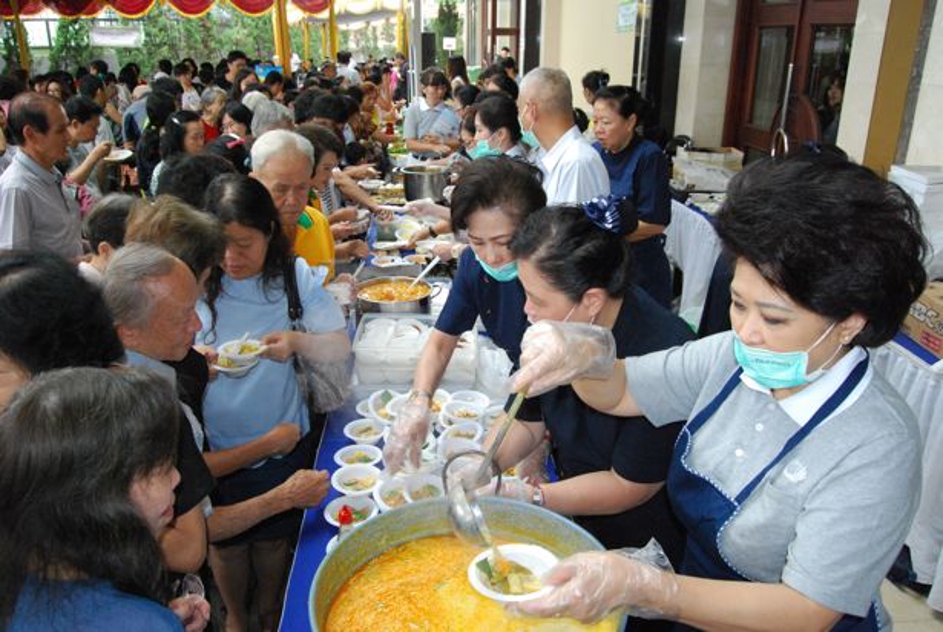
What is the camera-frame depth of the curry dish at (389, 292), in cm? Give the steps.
Opposite edges: (358, 291), (431, 291)
Physical size across the line of sight ≈ 32.1 cm
Size in pixels = 431 - 358 = 73 px
Focal length ≈ 660 px
Depth = focal length · physical size / size in pixels = 660 · 32.1 / 73 = 290.2 cm
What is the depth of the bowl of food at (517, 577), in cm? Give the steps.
Opposite edges: (467, 570), (557, 564)
Physical size across the line of sight ≈ 17.8 cm
Size in pixels = √((557 - 467)² + (570 - 564)²) = 90 px
Depth = focal length · physical size / size in pixels = 660 · 17.8 / 90 = 130.5 cm
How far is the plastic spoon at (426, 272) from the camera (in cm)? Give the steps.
Opposite edges: (440, 256), (412, 285)
Physical size across the line of sight ≈ 17.9 cm
Size in pixels = √((440 - 412)² + (285 - 256)²) = 40 px
Depth = focal length · physical size / size in pixels = 660 · 17.9 / 40 = 295.3 cm
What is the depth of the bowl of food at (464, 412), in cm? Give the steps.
Opposite edges: (440, 413), (488, 404)
Physical size across the line of sight ≈ 14.8 cm
Size in pixels = √((488 - 440)² + (413 - 404)²) = 49 px
Depth = focal length · physical size / size in pixels = 660 · 14.8 / 49 = 199.3 cm
